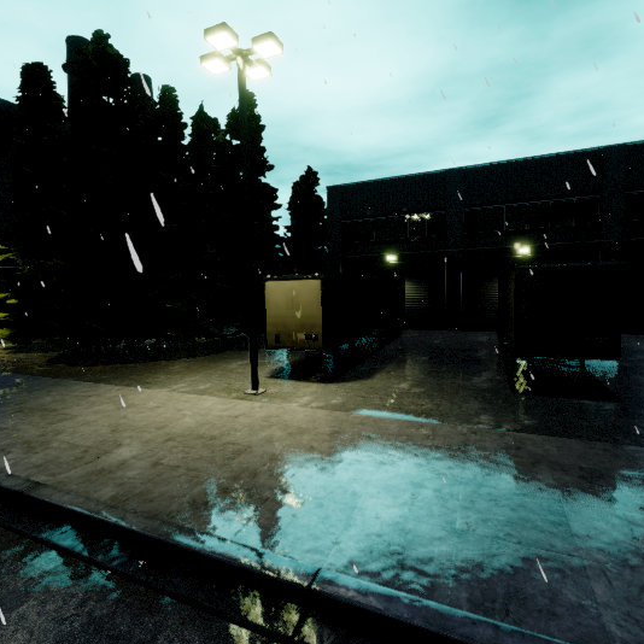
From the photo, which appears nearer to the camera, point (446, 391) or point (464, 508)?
point (464, 508)

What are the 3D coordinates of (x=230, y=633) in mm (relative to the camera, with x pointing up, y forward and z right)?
(-3073, 3780, -903)

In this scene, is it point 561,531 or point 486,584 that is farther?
point 561,531

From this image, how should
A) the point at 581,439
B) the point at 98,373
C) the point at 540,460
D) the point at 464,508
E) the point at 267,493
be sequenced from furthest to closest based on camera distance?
the point at 98,373, the point at 581,439, the point at 540,460, the point at 267,493, the point at 464,508

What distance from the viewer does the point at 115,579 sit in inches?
176

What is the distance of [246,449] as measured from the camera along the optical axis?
7.39m

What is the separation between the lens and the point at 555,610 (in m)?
3.77

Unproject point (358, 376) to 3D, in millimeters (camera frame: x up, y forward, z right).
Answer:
(-1941, 13623, 1258)

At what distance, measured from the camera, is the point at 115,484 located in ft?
20.1

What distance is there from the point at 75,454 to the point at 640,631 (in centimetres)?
843

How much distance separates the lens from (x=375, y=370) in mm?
14496

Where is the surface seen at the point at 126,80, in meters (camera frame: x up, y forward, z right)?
(12.07, 18.73, -9.83)

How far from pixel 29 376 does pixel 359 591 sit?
15.2 m

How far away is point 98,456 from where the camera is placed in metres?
7.14

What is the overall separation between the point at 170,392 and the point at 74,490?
5588 mm

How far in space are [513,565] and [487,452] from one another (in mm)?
2928

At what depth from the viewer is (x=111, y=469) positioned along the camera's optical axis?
661 cm

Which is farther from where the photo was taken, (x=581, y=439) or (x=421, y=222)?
(x=421, y=222)

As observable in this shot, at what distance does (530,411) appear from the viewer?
9.78m

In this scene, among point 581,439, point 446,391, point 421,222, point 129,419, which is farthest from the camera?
point 421,222

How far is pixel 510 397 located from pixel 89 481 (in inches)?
403

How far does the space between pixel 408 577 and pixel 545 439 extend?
16.1 ft

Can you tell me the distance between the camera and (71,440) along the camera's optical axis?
790cm
